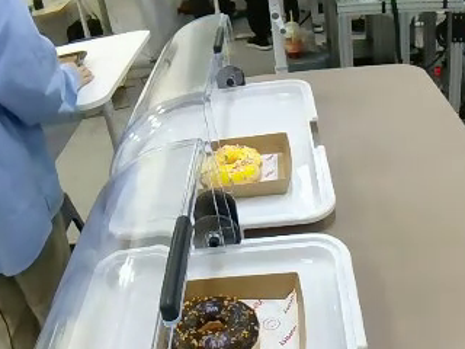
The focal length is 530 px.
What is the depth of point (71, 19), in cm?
392.4
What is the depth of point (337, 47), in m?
2.58
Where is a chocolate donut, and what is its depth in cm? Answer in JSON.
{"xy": [217, 329], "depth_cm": 51.8}
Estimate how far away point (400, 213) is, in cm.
67.8
